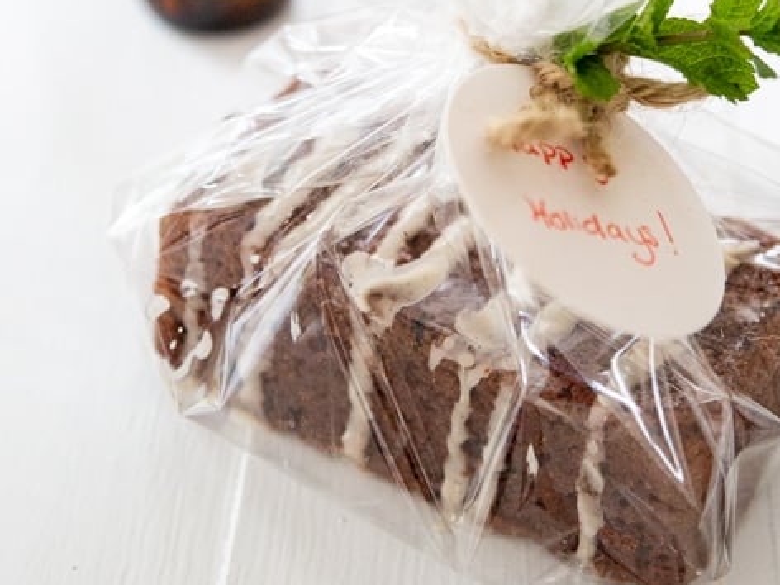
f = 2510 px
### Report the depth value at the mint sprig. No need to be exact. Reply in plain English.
Estimated at 50 centimetres.

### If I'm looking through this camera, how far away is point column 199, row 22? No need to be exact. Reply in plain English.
66 centimetres.

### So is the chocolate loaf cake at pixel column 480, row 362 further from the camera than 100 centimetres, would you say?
no

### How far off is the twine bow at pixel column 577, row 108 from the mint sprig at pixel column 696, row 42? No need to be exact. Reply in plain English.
3 centimetres

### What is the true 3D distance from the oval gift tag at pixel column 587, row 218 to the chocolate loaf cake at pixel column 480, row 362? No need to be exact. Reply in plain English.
About 4 centimetres.

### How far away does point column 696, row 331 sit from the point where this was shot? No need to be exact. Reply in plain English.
Roughly 49 centimetres.

